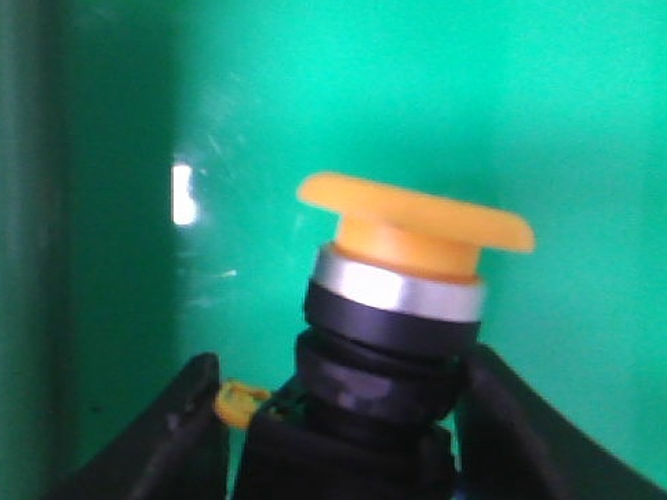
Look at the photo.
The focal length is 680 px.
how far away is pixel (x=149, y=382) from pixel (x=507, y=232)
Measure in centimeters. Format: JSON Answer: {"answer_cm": 11.0}
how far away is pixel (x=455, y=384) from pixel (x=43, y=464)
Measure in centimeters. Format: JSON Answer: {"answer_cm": 7.0}
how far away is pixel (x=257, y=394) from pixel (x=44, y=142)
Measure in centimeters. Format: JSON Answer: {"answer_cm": 5.5}
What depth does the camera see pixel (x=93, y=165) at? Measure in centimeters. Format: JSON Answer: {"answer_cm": 17.1}
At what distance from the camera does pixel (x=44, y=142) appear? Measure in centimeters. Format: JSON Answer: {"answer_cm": 11.3}
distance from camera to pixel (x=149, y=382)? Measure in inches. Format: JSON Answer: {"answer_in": 7.0}
